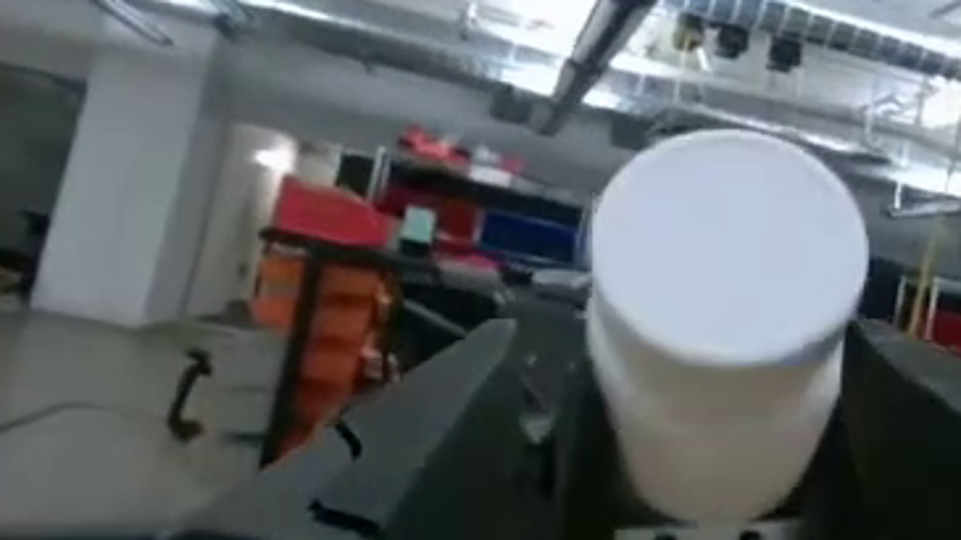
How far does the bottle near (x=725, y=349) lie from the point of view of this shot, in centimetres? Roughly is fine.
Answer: 10 cm
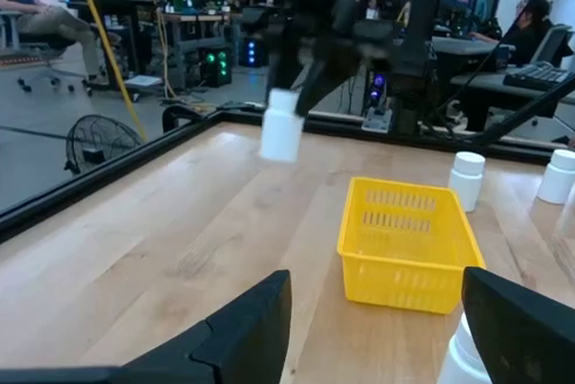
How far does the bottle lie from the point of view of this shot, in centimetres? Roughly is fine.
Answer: 22 cm
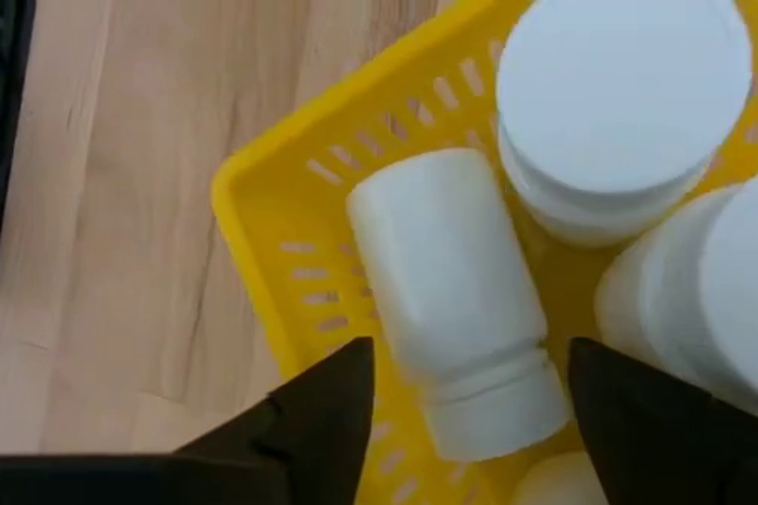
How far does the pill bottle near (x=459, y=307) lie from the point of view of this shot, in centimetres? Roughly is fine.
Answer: 11 cm
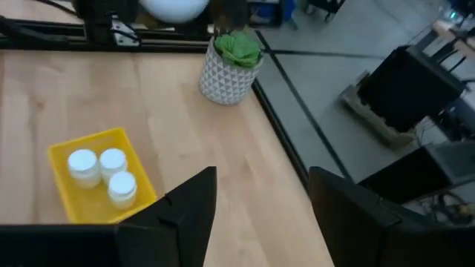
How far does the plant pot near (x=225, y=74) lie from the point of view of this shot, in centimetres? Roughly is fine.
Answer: 53 cm
